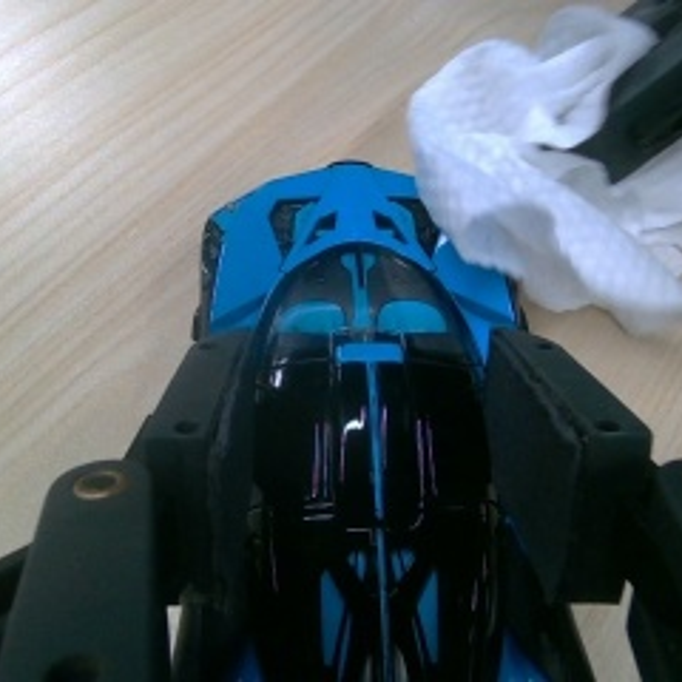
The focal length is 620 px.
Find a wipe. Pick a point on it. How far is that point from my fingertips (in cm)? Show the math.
Where the fingertips would meet: at (365, 382), depth ≈ 11.4 cm
Wipe: at (595, 240), depth ≈ 12.9 cm
Forward = object depth − fingertip depth = 12.9 − 11.4 = 1.5 cm
Right of the fingertips ≈ 5.0 cm
Down from the fingertips ≈ -2.9 cm
Total distance = √(forward² + right² + down²) = √(1.5² + 5.0² + (-2.9)²) = 6.0 cm
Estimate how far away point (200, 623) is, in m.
0.079
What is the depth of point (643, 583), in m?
0.066
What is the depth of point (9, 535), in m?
0.126
